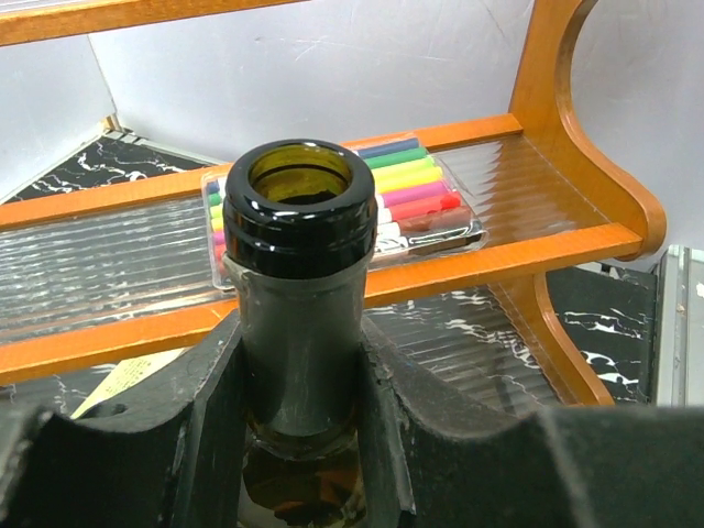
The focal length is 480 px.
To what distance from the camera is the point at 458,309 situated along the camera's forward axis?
1.436 feet

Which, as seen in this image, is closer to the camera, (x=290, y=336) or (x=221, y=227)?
(x=290, y=336)

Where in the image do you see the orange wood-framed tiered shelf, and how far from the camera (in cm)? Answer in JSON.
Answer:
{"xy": [553, 246], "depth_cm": 26.5}

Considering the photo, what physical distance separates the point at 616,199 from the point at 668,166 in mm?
204

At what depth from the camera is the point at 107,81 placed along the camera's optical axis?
67.7 centimetres

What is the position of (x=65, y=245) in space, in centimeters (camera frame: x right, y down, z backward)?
(-17.6, -1.1, -27.5)

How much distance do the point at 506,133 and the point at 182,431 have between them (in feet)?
1.096

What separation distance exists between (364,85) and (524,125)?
209mm

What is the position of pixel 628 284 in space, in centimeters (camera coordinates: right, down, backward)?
(25.4, 1.9, -46.1)

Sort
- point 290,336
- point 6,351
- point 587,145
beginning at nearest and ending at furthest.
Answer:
point 290,336 → point 6,351 → point 587,145

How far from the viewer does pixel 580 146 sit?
0.988ft

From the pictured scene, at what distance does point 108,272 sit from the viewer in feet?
0.844

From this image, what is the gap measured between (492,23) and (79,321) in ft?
1.291

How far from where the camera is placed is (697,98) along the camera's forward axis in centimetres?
39.2

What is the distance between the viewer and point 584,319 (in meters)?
0.434

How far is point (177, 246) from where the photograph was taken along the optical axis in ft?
0.884

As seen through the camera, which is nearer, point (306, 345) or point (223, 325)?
point (306, 345)

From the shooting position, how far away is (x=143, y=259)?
0.264m

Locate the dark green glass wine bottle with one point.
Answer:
[299,208]
